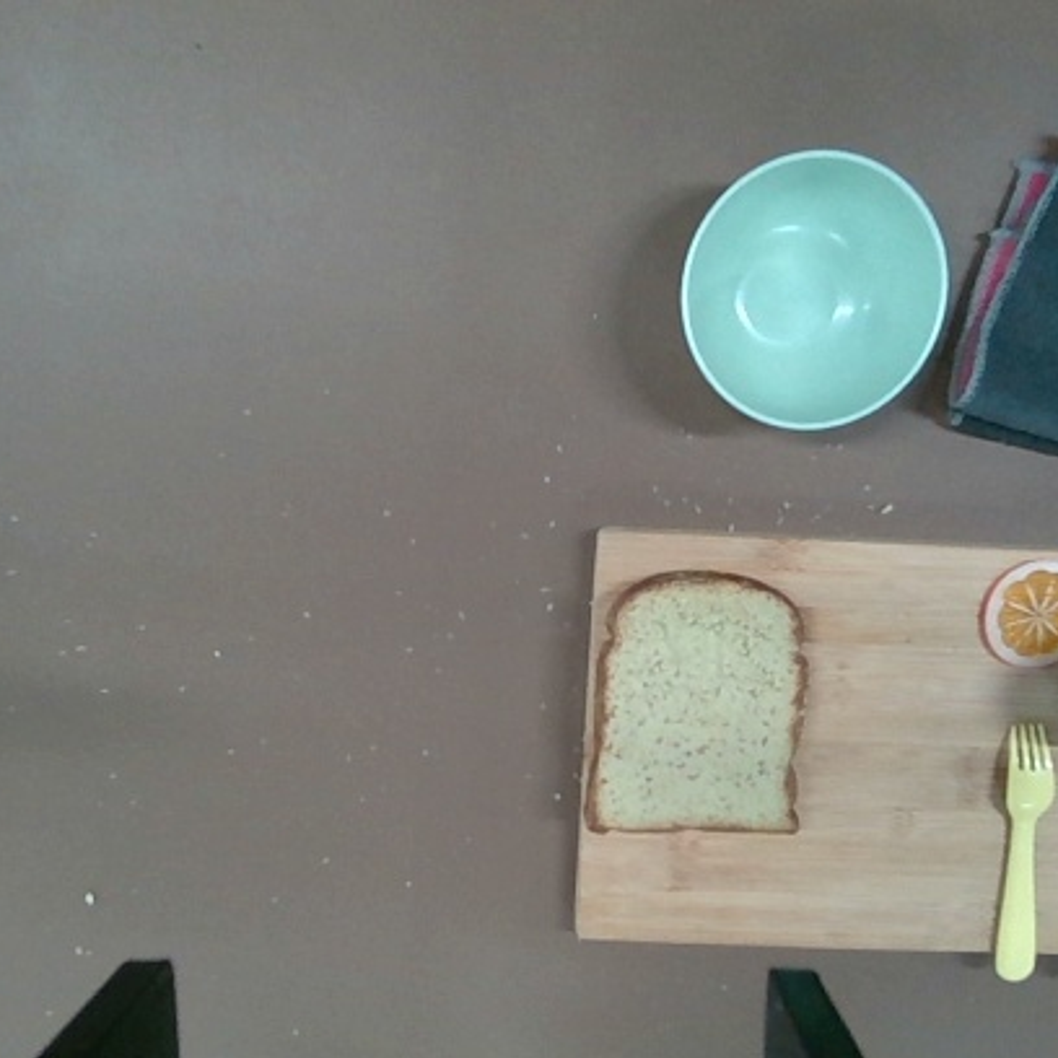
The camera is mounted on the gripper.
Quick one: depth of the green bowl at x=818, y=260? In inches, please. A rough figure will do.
19 in.
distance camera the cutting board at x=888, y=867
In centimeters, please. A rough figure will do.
57 cm.
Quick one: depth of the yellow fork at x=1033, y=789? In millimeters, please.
541 mm.
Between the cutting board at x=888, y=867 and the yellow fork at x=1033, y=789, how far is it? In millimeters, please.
89 mm.
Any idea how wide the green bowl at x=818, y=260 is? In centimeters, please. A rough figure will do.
12 cm.
